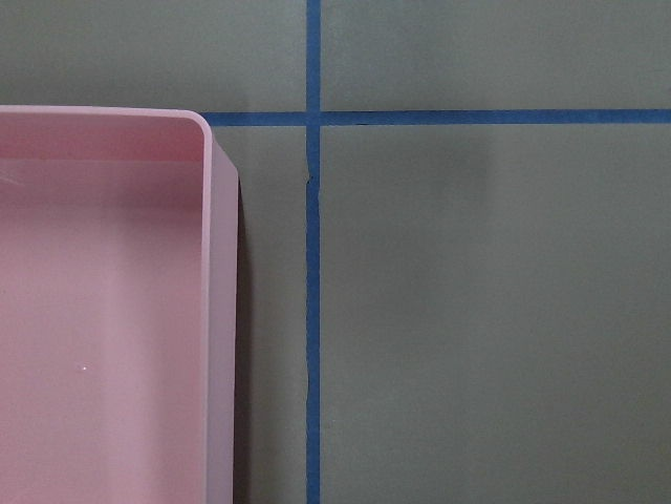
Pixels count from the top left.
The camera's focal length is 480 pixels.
measured distance pixel (x=230, y=435) to pixel (x=53, y=154) (meters)	0.236
pixel (x=90, y=19) range from camera (meters)	0.360
pixel (x=53, y=154) distance from viewpoint (meters)	0.347
pixel (x=249, y=390) to pixel (x=385, y=408) dist (meters)	0.103
pixel (x=230, y=435) camera range (meters)	0.341
3D distance between pixel (x=584, y=242) and pixel (x=90, y=19) (meters)	0.402
depth at pixel (x=249, y=390) (meters)	0.362
depth at pixel (x=261, y=362) (meters)	0.362
